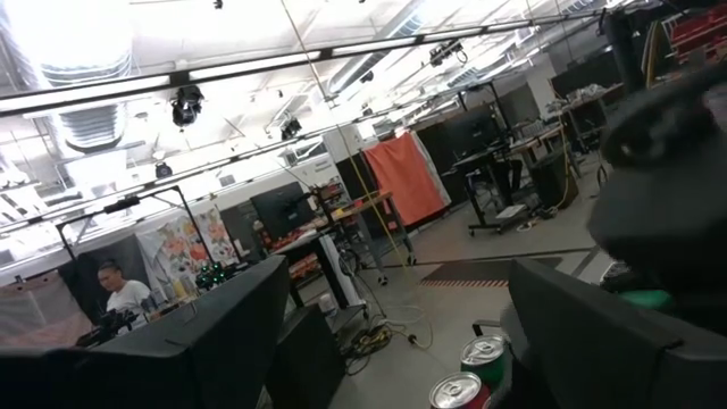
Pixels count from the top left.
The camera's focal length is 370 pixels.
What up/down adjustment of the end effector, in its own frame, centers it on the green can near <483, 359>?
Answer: 23.0 cm down
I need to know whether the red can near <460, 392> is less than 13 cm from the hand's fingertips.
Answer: No
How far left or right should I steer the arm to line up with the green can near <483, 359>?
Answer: 11.3 cm right
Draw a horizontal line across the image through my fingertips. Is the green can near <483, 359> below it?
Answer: Yes
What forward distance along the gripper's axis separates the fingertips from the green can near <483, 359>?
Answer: ~21.5 cm
